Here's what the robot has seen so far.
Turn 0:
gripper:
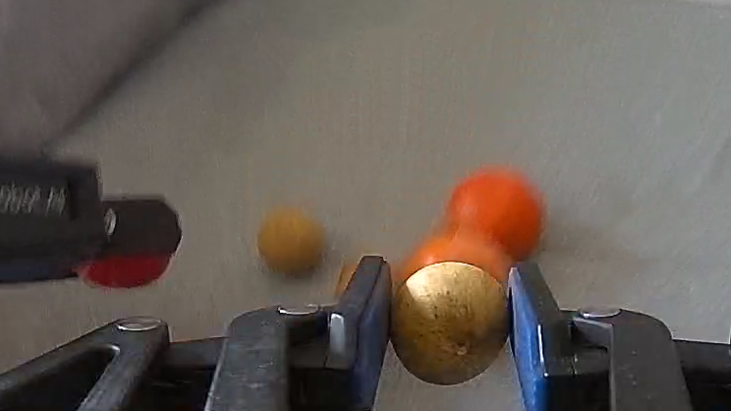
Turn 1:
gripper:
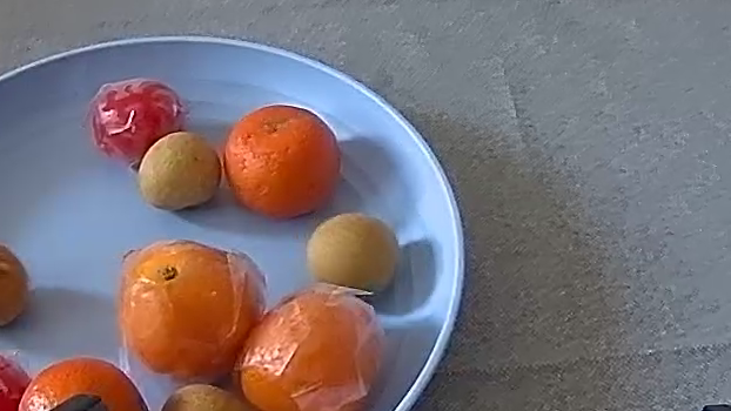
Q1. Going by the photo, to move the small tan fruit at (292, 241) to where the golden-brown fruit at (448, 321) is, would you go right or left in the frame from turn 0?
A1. right

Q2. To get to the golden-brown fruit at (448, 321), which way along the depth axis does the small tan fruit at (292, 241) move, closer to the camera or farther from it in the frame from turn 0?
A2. closer

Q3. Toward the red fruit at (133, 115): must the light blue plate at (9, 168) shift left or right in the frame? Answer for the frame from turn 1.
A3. right

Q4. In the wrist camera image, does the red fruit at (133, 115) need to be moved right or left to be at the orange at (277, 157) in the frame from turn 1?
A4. right

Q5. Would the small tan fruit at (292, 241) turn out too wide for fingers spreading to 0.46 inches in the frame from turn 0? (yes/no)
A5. yes

